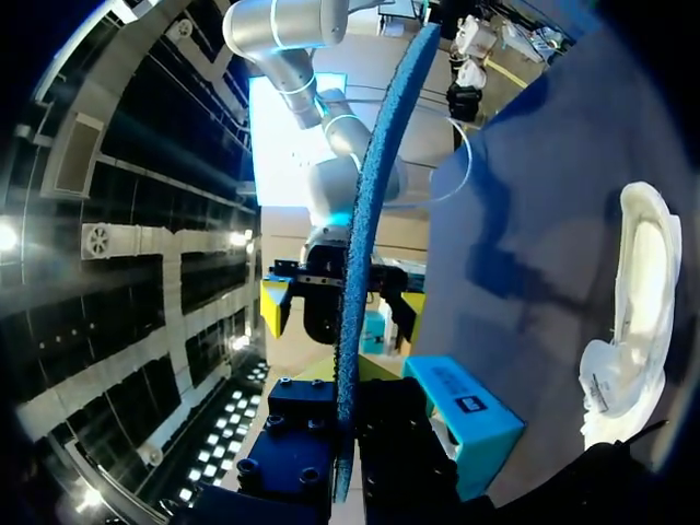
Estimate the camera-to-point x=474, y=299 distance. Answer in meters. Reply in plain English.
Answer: Point x=474, y=299 sits about 0.52 m away.
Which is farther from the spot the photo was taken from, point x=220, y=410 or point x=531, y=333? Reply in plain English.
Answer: Point x=220, y=410.
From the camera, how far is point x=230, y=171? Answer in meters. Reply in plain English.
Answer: It's about 4.84 m away.
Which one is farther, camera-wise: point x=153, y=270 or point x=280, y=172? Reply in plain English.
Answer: That's point x=153, y=270.
